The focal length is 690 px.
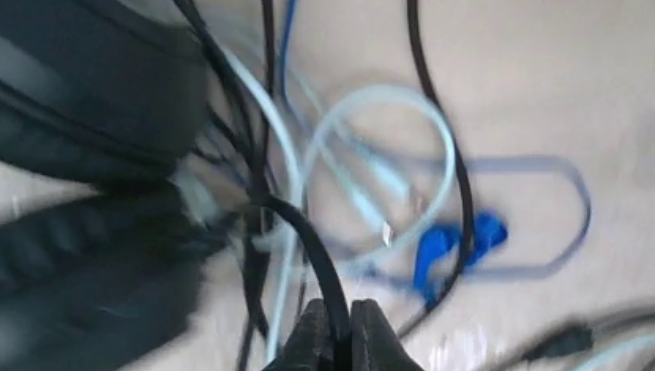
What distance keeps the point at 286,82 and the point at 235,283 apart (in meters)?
0.091

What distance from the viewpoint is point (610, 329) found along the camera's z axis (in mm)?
333

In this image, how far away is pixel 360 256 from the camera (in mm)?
311

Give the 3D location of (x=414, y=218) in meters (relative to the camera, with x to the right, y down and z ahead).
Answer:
(0.040, 0.015, 0.312)

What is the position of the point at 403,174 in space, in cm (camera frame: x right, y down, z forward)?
(3.4, -0.5, 30.9)

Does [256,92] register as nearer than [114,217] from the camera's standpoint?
No

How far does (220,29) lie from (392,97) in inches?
3.10

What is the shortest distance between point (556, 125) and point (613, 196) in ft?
0.151

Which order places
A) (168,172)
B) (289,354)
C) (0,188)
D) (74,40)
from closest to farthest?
(289,354) < (74,40) < (168,172) < (0,188)

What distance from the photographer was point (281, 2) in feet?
0.968

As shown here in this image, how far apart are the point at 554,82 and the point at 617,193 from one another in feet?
0.205

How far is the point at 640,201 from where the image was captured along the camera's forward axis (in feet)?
1.074

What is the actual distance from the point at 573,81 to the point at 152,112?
0.670ft

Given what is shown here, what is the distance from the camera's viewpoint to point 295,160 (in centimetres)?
29.6

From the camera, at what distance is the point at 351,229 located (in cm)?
31.0

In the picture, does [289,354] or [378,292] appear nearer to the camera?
[289,354]

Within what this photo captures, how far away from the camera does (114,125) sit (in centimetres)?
18.7

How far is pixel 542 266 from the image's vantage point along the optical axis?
1.065 feet

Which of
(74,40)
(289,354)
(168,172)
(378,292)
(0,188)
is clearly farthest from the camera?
(378,292)

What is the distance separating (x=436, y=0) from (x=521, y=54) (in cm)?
4.6

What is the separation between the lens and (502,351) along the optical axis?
0.327 metres

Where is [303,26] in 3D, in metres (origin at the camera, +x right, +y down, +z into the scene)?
(-0.010, -0.067, 0.298)

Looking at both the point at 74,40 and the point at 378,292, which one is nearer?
the point at 74,40
